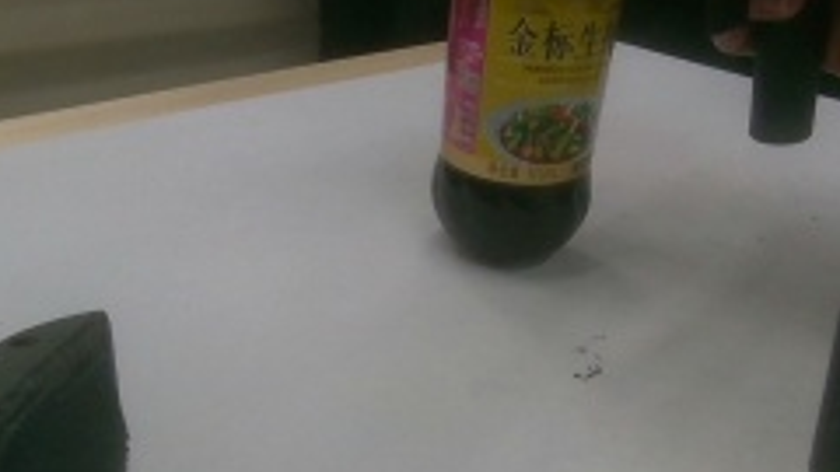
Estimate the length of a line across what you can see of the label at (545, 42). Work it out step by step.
Physical span ≈ 5.7 cm
Opposite edges: (449, 35), (609, 48)
Apparent span = sqrt((609 - 449)^2 + (48 - 35)^2) = 161 px
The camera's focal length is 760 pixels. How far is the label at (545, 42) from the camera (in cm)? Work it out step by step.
Distance = focal length * physical span / apparent span = 760 * 5.7 / 161 = 26.9 cm
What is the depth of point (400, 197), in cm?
37.2
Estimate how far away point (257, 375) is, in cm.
24.9
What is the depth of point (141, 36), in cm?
160.4
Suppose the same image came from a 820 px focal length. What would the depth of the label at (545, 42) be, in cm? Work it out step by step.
Distance = focal length * physical span / apparent span = 820 * 5.7 / 161 = 29.0 cm
